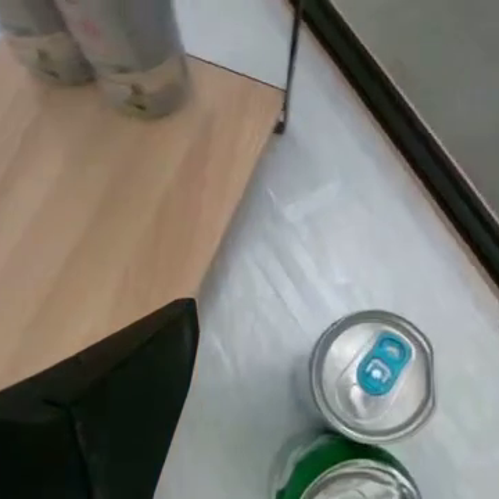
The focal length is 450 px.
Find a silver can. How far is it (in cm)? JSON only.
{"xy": [372, 379], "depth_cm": 17.7}
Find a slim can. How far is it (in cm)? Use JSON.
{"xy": [125, 32], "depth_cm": 22.1}
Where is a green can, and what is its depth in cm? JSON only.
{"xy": [379, 477], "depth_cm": 17.4}
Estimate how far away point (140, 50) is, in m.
0.234
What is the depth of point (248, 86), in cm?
30.6
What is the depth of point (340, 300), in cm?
31.9
